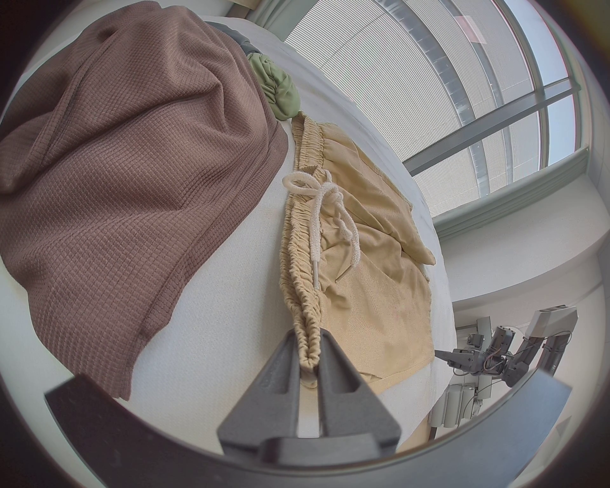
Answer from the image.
Distance of the surface at (371, 102) from the lens? Give it in mm. Number only.
Answer: 880
Distance of the surface at (457, 243) from the lens? Give it in mm. Number only.
Answer: 1507
Distance of the surface at (401, 281) from the lens? Give it in mm. Number only.
Answer: 265
Distance of the surface at (328, 253) from the lens? Give it in mm. Number only.
Answer: 135
Distance of the surface at (446, 249) from the lens? Give it in mm. Number only.
Answer: 1595
Distance of the surface at (277, 316) from the lens? Give it in mm. Number only.
Answer: 116
